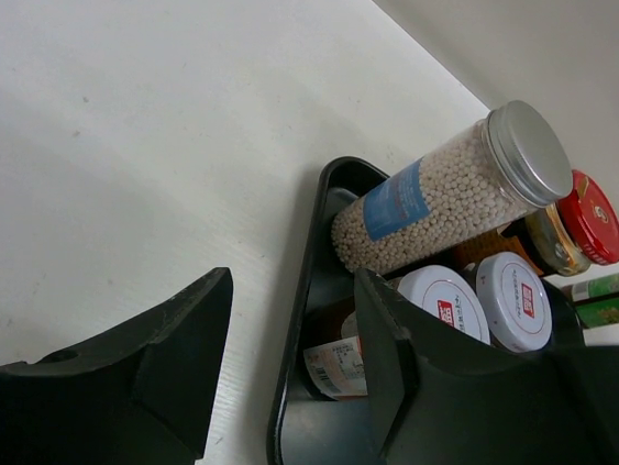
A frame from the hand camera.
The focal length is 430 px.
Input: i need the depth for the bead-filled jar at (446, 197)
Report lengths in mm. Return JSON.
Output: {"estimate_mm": 238}
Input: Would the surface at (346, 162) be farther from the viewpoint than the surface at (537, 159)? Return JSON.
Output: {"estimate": true}
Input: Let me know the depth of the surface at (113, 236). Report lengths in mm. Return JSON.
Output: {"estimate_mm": 229}
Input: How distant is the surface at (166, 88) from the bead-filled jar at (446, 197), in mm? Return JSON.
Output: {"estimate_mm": 193}
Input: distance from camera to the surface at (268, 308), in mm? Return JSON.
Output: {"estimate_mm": 268}
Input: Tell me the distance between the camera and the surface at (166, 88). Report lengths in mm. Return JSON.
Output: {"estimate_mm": 283}
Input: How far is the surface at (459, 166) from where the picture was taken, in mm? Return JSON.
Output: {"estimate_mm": 231}
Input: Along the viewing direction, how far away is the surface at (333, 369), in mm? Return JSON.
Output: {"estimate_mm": 242}
